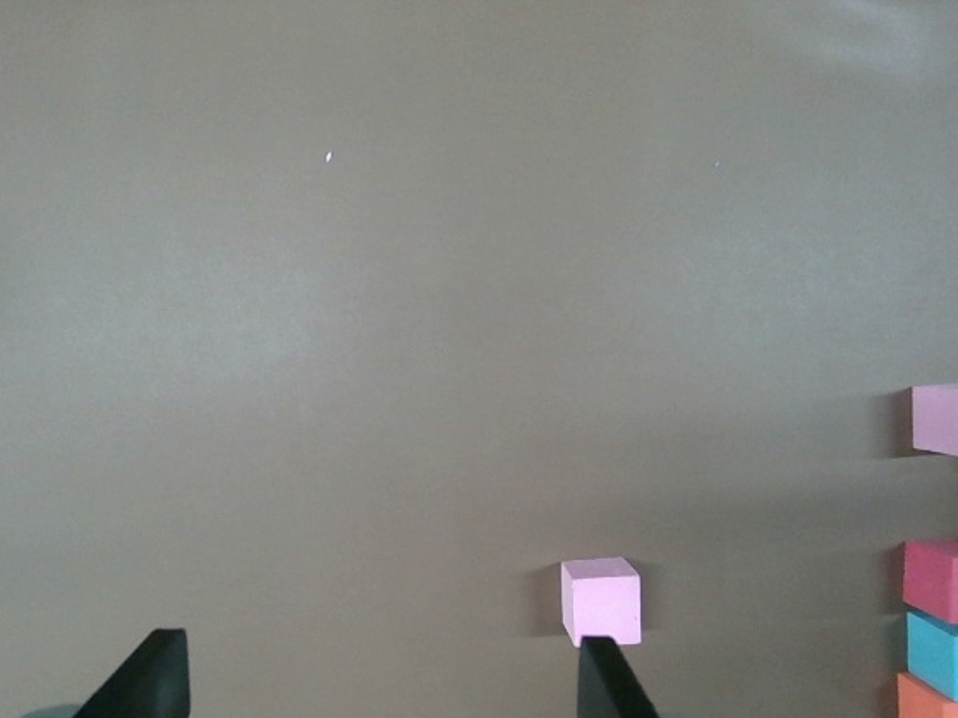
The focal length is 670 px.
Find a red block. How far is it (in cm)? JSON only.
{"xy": [938, 565], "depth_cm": 60.2}
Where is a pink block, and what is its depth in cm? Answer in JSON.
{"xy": [941, 407], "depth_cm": 59.0}
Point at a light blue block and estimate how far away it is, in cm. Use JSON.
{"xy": [938, 643], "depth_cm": 60.9}
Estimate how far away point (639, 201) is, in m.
0.620
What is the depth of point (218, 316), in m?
0.639
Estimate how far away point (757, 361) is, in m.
0.629
